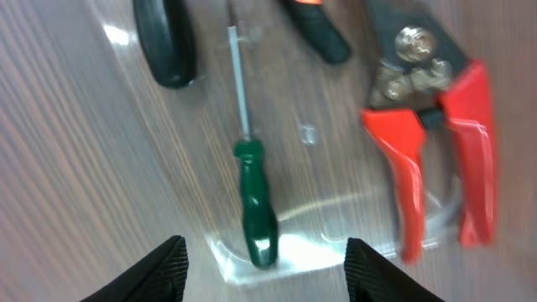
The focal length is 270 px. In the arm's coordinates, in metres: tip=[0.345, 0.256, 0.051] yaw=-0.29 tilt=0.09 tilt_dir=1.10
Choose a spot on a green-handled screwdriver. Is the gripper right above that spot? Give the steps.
Green-handled screwdriver: at (255, 209)
Spot straight below the gripper: (264, 188)
Error right in the image ≈ -0.004 m
Error up in the image ≈ -0.010 m
Image right, in the arm's axes = (cos(yaw), sin(yaw)) = (cos(-0.29), sin(-0.29)) = (0.958, -0.286)
Image up, in the arm's axes = (-sin(yaw), cos(yaw)) = (0.286, 0.958)
Move = error right × image right + error up × image up = -0.004 × (0.958, -0.286) + (-0.010) × (0.286, 0.958) = (-0.007, -0.008) m
Target = tip + move = (0.345, 0.256) + (-0.007, -0.008) = (0.338, 0.248) m
Length of the move = √((-0.007)² + (-0.008)²) = 0.011 m
Lined up (within 0.02 m)? 0.011 < 0.02, so yes
